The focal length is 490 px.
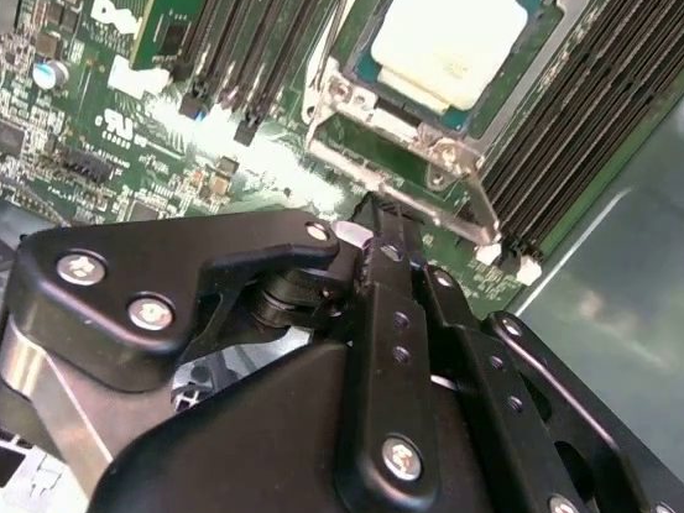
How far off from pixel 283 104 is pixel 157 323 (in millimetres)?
133

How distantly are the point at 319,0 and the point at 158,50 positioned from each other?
56mm

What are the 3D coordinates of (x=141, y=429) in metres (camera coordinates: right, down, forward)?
(-0.026, 0.023, 0.065)

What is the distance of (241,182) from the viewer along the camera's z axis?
0.656 feet

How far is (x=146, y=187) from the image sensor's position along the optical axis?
20.2cm

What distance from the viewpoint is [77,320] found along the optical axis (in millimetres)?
64

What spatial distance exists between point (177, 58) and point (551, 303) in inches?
6.76

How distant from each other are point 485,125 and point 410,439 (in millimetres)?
146

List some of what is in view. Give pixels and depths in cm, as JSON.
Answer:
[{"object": "thin metal lever", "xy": [439, 214], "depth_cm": 20.5}, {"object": "silvery cpu cover", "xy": [447, 150], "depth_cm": 18.6}]

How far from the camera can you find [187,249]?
86mm

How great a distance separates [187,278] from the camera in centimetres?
7.9

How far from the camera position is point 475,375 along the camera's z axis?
89mm

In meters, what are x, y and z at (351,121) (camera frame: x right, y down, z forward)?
(0.004, -0.051, 0.186)

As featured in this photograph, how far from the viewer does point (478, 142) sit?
0.19m

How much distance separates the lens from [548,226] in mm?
203

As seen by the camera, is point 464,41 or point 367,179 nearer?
point 464,41

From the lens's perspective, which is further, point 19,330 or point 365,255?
point 365,255

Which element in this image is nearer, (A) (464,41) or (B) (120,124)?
(A) (464,41)
